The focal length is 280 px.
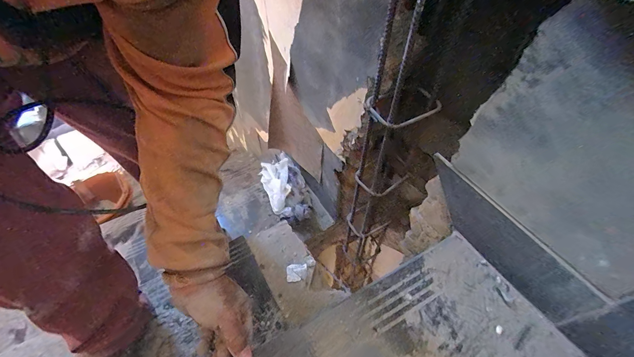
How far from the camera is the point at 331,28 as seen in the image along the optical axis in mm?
526

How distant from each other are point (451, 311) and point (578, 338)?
0.476ft

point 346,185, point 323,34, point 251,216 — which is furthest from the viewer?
point 251,216

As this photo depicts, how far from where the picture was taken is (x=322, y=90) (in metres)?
0.650

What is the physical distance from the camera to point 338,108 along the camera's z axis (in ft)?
2.026

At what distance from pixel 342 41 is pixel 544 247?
1.440 feet

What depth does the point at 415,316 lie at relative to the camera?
38.3 cm

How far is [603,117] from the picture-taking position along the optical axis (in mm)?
256

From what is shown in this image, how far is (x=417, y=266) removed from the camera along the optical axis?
1.414 ft

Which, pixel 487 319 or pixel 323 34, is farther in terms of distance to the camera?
pixel 323 34

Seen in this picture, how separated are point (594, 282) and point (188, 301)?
1.472 ft

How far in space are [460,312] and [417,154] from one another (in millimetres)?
242

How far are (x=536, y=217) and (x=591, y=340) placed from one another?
159 millimetres

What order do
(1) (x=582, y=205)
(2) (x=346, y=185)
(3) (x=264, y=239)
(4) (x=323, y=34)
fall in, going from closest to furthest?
(1) (x=582, y=205), (4) (x=323, y=34), (3) (x=264, y=239), (2) (x=346, y=185)

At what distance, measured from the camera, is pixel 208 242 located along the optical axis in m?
0.321

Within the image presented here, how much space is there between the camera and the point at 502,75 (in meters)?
0.304

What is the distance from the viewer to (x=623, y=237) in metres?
0.280

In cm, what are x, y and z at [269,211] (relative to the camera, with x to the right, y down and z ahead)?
(-15.8, 10.9, 94.9)

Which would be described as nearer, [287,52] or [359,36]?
[359,36]

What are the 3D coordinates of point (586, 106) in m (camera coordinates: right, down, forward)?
(0.246, -0.066, 0.258)

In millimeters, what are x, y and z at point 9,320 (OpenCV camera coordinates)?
(-773, 357, 712)

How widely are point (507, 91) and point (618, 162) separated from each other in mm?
119
